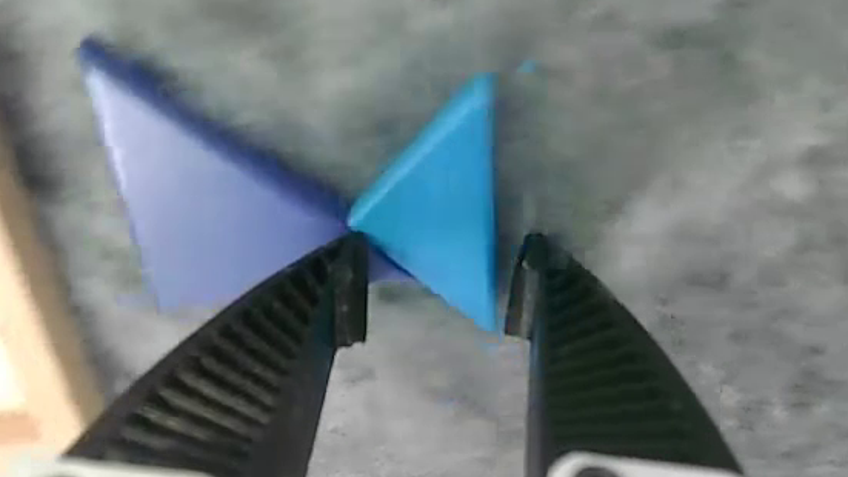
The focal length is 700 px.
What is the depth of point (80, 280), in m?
0.13
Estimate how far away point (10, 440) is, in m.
0.14
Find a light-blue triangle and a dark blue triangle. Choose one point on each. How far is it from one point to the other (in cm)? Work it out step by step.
Light-blue triangle: pixel (428, 208), depth ≈ 11.5 cm
Dark blue triangle: pixel (220, 214), depth ≈ 12.0 cm
Difference across the image ≈ 3.5 cm
Depth difference = 12.0 − 11.5 = 0.5 cm
Total distance = √(difference across the image² + depth difference²) = √(3.5² + 0.5²) = 3.5 cm
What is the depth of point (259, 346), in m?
0.09
